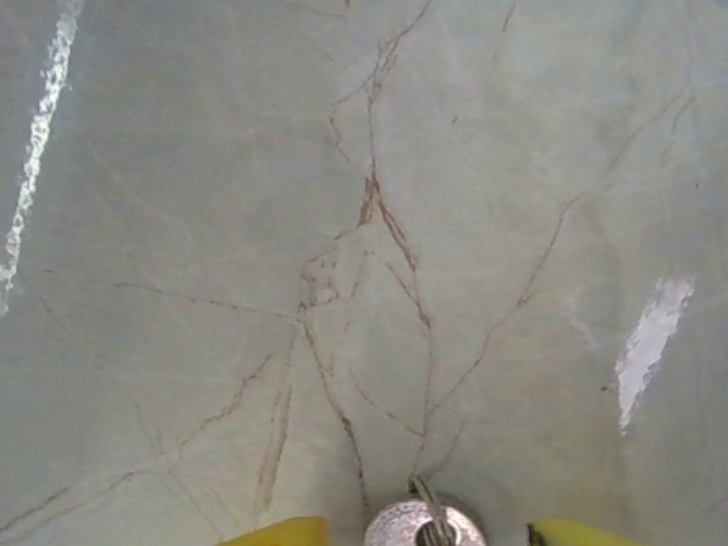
> How far is it from the spot at <36, 179> over to the spot at <617, 145> (centimetres)?
8.1 centimeters
> Find out if the spot at <617, 145> is farther than 5 centimeters from the camera
Write 1 for yes and 0 for no.
1
> How far are the spot at <495, 50> and the spot at <76, 50> from each other (centimetres)?
5.7 centimeters
> What's the depth to the spot at <36, 179> (centimetres)?
9.5 centimeters
